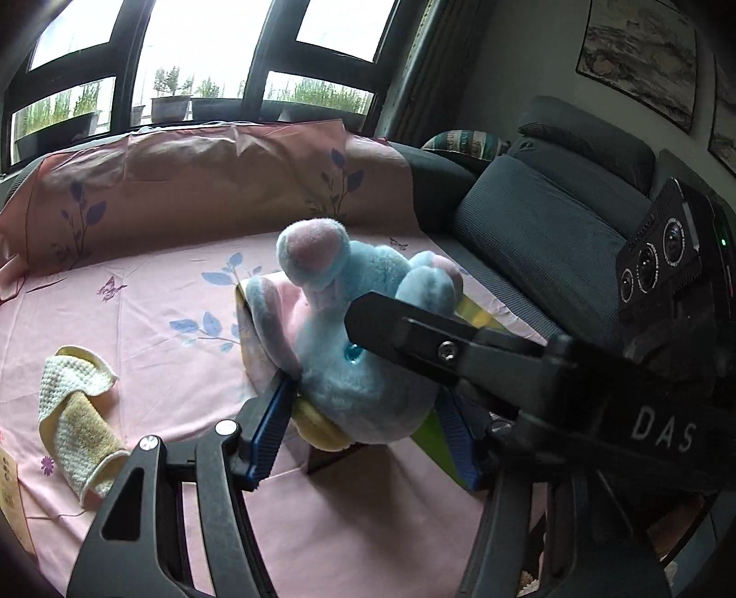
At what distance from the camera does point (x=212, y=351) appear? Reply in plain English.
Somewhere near 29.2 centimetres.
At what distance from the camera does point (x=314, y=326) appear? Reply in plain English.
Somewhere near 10.7 centimetres.
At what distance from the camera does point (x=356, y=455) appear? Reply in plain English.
Somewhere near 24.5 centimetres.
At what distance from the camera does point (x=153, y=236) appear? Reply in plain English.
Somewhere near 40.3 centimetres.
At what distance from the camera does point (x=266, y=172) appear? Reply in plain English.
Somewhere near 51.2 centimetres.
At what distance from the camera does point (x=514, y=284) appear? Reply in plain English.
Somewhere near 71.6 centimetres.
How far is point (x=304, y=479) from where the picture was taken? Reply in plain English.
That's 21.3 centimetres.
